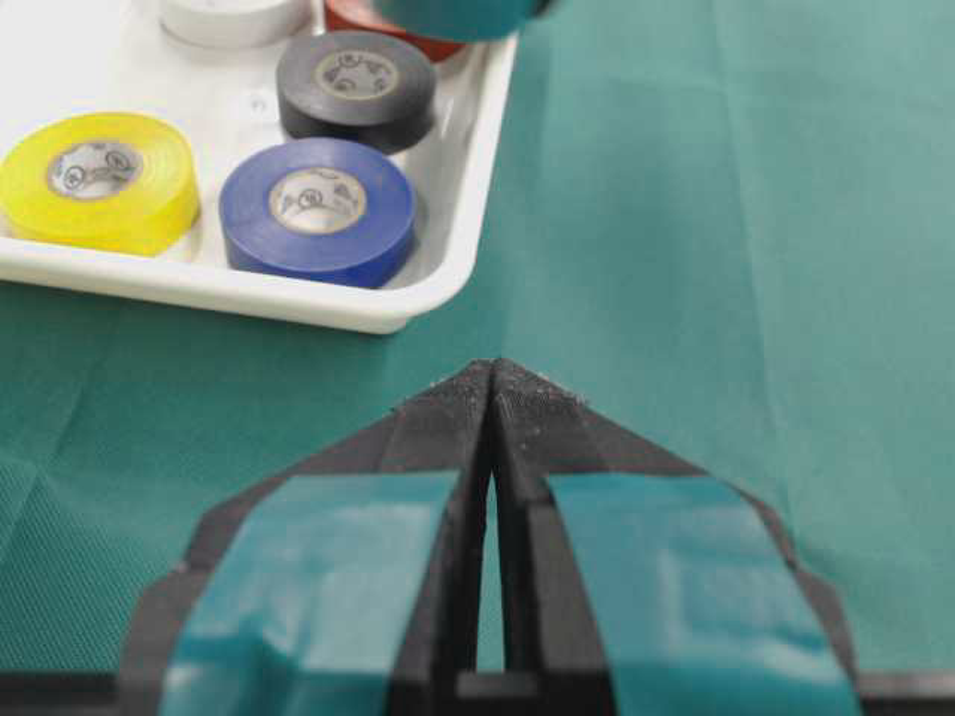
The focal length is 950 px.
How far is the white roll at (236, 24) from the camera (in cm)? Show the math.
Real size ≈ 6.0 cm
Edges: (164, 24), (302, 24)
Apparent size = 302 - 164 = 138 px
Depth = focal length × real size / apparent size = 950 × 6.0 / 138 = 41.3 cm
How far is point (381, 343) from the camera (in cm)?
31.5
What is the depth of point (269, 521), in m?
0.087
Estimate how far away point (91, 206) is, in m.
0.309
